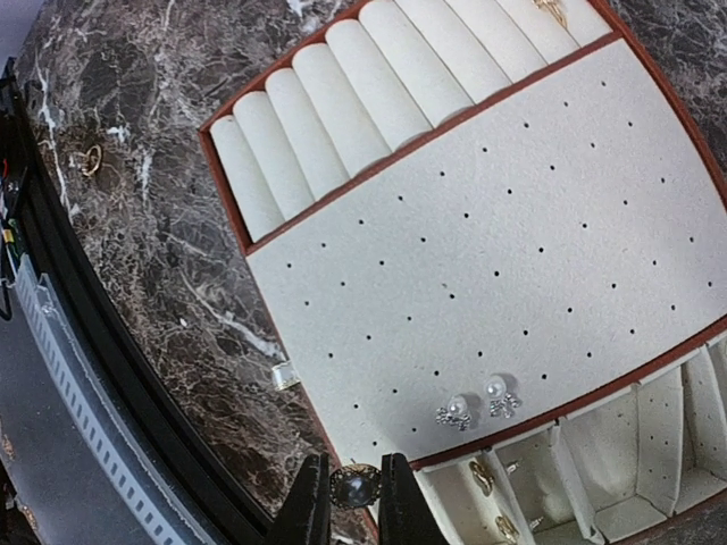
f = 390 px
depth at point (546, 262): 9.8 cm.
estimated depth of point (535, 143): 9.8 cm.
larger camera distance point (503, 511) or the round dark-stone earring @ (354, 487): Point (503, 511).
depth at the cream slotted tray @ (489, 261): 10.5 cm.
which farther point (366, 72) or point (675, 259): Point (366, 72).
point (509, 281) camera distance: 10.3 cm.
point (550, 300) camera range: 9.8 cm.
